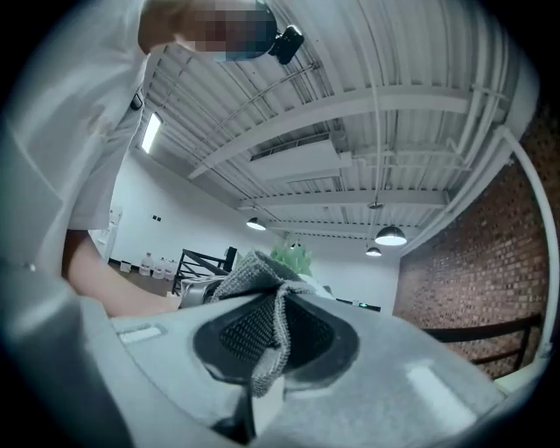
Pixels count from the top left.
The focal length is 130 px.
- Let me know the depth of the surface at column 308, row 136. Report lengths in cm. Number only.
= 159.3
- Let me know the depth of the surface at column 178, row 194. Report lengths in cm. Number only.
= 293.6
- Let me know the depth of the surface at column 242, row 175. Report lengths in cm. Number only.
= 266.8
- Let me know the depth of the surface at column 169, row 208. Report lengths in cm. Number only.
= 276.5
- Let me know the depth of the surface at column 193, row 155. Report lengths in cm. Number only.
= 230.6
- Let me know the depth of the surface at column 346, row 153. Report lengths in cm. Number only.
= 153.7
